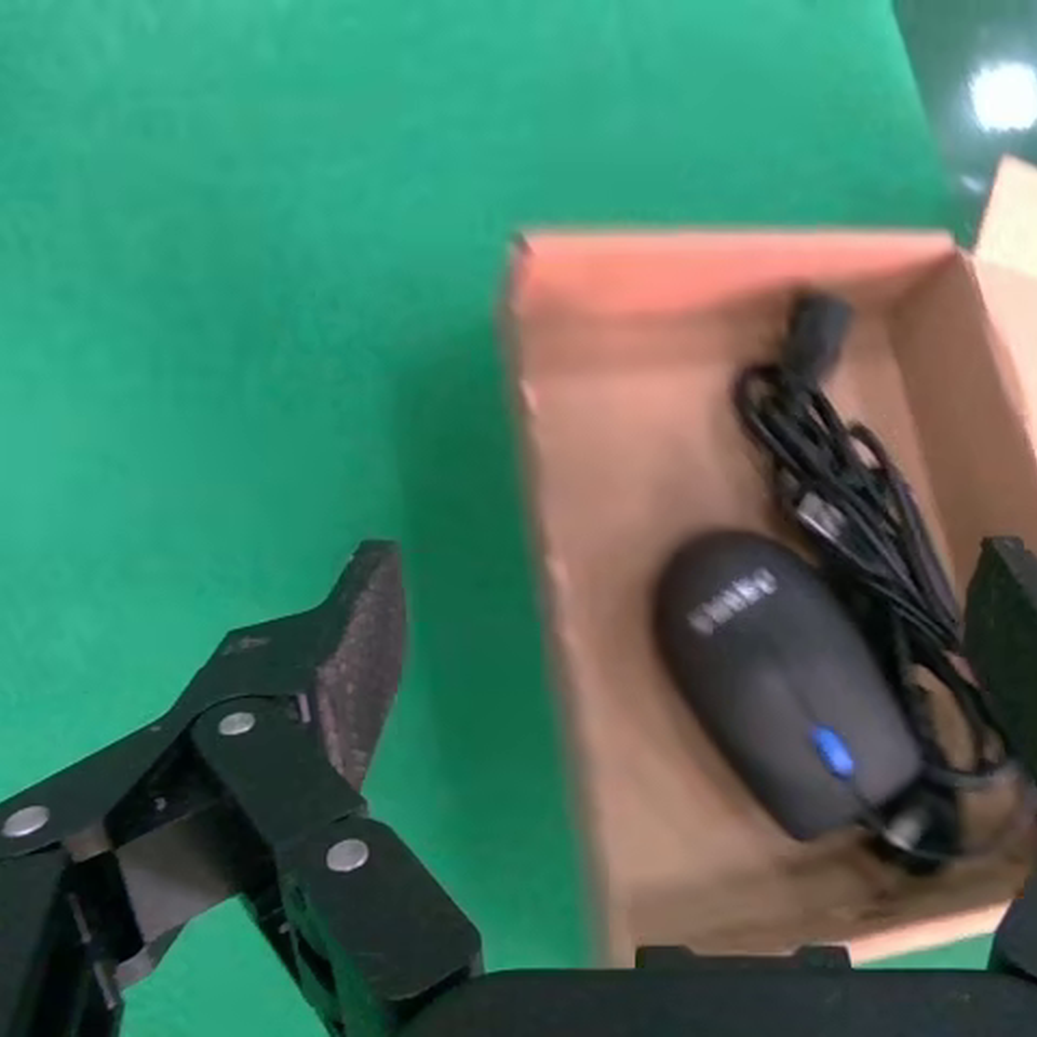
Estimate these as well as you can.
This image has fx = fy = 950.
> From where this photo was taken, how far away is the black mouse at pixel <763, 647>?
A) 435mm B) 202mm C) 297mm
C
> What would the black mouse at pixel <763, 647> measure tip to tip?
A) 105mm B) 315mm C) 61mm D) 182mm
A
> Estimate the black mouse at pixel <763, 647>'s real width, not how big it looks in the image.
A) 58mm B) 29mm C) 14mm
A
